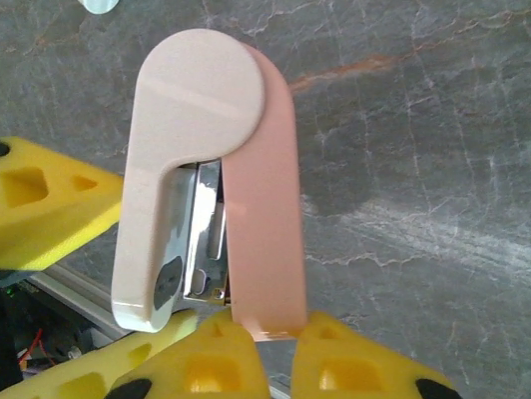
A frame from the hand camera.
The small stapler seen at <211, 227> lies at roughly 9.5 cm from the camera.
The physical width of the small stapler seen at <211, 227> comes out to 3.5 cm.
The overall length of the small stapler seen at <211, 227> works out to 6.1 cm.
